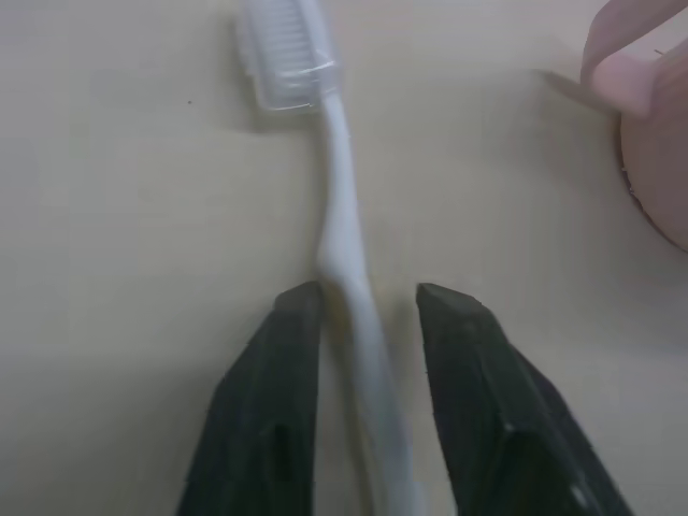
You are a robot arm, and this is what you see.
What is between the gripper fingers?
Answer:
The toothbrush handle
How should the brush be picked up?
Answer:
Grip the handle gently, avoiding the bristles
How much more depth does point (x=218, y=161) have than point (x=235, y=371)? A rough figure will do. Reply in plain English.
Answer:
I'd say 4 cm.
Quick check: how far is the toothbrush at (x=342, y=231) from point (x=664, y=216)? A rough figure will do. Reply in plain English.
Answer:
Estimated: 11 cm.
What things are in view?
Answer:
A white toothbrush, part of a pink mug-like object with a handle, and two dark gripper fingers over a pale surface.
